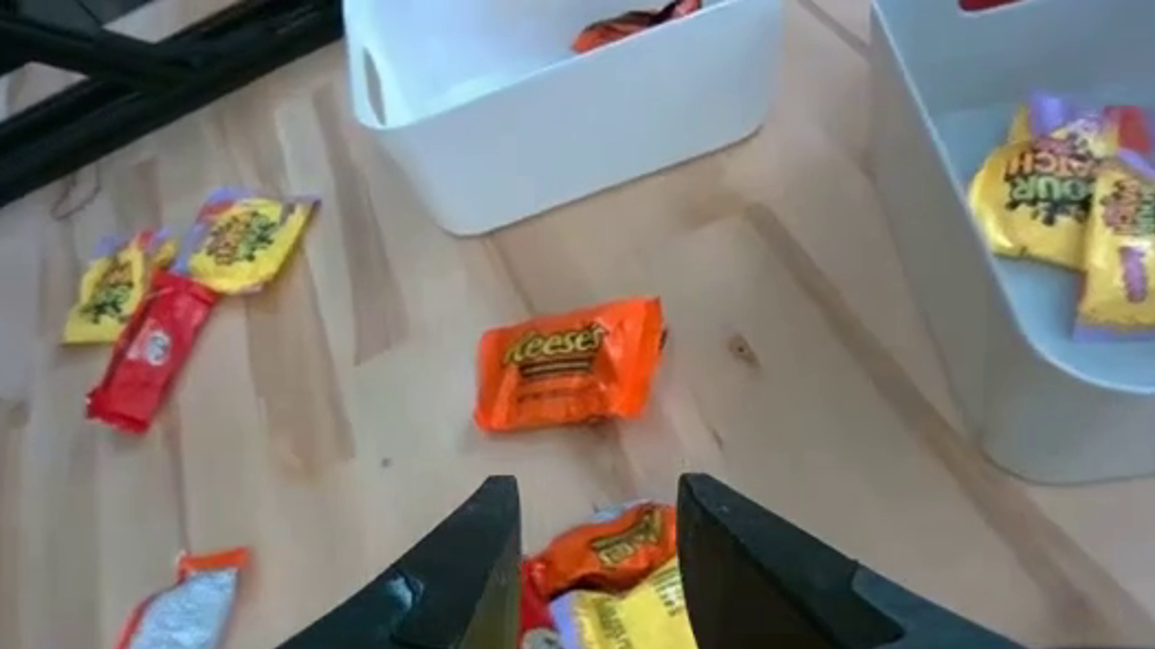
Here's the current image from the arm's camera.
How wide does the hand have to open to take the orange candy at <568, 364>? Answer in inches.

1.8

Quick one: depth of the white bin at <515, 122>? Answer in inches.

12.2

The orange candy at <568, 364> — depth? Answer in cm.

29.7

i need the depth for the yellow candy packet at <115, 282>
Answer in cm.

40.7

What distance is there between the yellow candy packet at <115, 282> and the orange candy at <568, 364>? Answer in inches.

11.1

